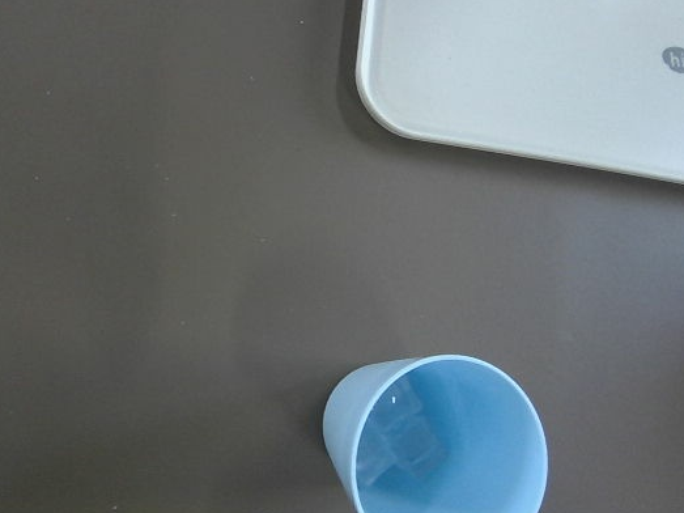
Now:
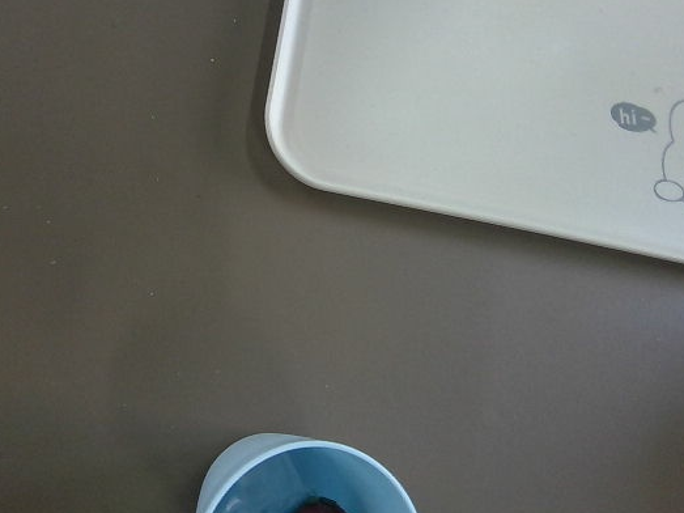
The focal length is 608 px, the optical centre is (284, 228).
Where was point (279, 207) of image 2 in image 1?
[370, 156]
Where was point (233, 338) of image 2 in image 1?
[338, 277]
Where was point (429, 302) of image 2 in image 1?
[509, 238]
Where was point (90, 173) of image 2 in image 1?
[200, 132]
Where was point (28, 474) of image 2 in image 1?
[169, 404]
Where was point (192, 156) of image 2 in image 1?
[290, 112]
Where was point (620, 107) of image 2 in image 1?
[670, 51]
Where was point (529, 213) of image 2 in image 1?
[594, 153]
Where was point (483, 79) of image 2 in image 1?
[547, 29]
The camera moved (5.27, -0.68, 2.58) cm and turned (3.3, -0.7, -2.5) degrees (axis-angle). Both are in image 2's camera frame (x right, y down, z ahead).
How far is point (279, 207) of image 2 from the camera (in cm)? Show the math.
Match in image 1: (370, 156)
Lens distortion: small
Corrected for the turn = (370, 156) rotated by (-3.3, 0.7, 2.5) degrees = (379, 195)
Disparity in x = 379 - 279 = 100 px
Pixels from centre = 379 - 284 = 95 px
Depth = (focal length · move right - pixels from centre · move ahead) / disparity = (608 · 5.27 - 95 · 2.58) / 100 = (3204.16 - 245.1) / 100 = 2959.06 / 100 = 29.6 cm
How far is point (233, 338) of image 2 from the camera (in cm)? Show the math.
Match in image 1: (338, 277)
Lens distortion: small
Corrected for the turn = (338, 277) rotated by (-3.3, 0.7, 2.5) degrees = (343, 315)
Disparity in x = 343 - 233 = 110 px
Pixels from centre = 343 - 284 = 59 px
Depth = (focal length · move right - pixels from centre · move ahead) / disparity = (608 · 5.27 - 59 · 2.58) / 110 = (3204.16 - 152.22) / 110 = 3051.94 / 110 = 27.7 cm
